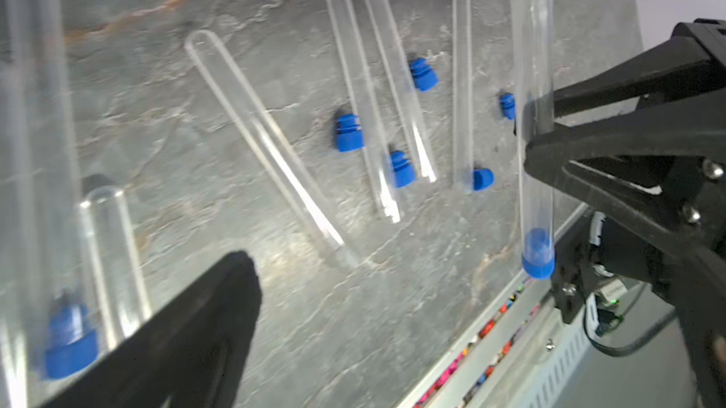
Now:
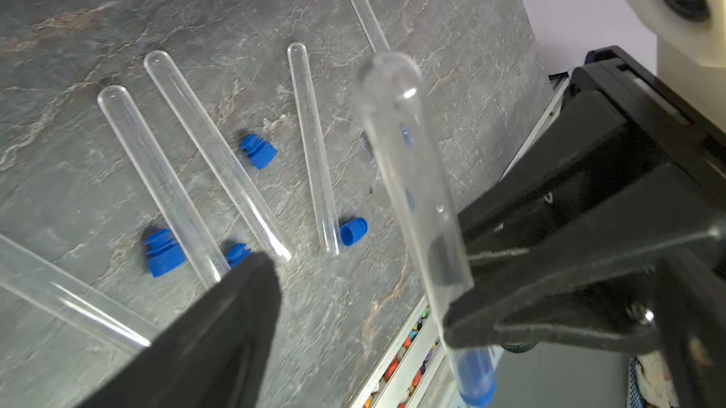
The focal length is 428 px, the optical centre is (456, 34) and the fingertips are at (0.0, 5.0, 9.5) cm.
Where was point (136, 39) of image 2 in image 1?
out of view
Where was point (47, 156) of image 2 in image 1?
[286, 21]
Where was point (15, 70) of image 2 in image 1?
out of view
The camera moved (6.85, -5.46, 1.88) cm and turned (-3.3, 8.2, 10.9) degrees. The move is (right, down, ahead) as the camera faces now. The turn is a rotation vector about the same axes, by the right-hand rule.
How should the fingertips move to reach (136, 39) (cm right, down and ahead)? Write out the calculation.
Match in image 1: out of view, so can't triangulate
Depth ≈ 24.8 cm
Right of the camera = (x - centre x) · depth / focal length = (136 - 456) · 24.8 / 428 = -18.5 cm
Down from the camera = (y - centre y) · depth / focal length = (39 - 34) · 24.8 / 428 = 0.3 cm
Offset = (right, down, depth) - fingertips = (-18.5, 0.3, 24.8) - (0.0, 5.0, 9.5) = (-18.5, -4.7, 15.3) cm
Is that point where the fingertips would close? no
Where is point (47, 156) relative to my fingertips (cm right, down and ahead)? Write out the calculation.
Match in image 1: (286, 21)
Lens distortion: small
Corrected for the turn = (286, 21) rotated by (3.3, -8.2, -10.9) degrees = (209, 35)
Disparity in x = 209 - 47 = 162 px
Pixels from centre = 209 - 456 = -247 px
Depth = (focal length · move right - pixels from centre · move ahead) / disparity = (428 · 6.85 - (-247) · 1.88) / 162 = (2931.8 - (-464.36)) / 162 = 3396.16 / 162 = 21.0 cm
Right of the camera ≈ -20.2 cm
Down from the camera ≈ 5.6 cm
Offset = (right, down, depth) - fingertips = (-20.2, 5.6, 21.0) - (0.0, 5.0, 9.5) = (-20.2, 0.6, 11.5) cm
Is that point where the fingertips would close? no
